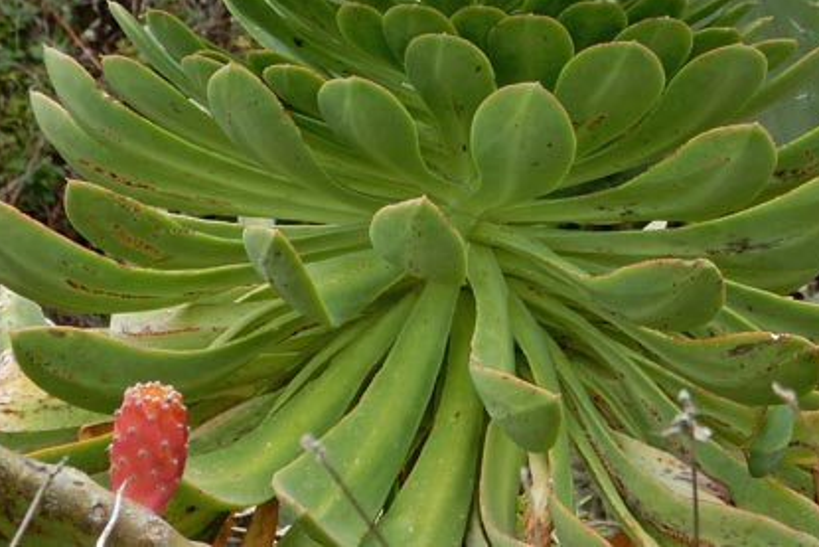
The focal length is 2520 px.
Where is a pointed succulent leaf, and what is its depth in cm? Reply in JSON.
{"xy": [520, 145], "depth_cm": 123.5}
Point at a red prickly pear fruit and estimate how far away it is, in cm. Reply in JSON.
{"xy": [148, 445], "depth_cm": 115.5}
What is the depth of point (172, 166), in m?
1.363
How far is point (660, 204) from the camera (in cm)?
130.7
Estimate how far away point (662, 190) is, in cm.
129.3
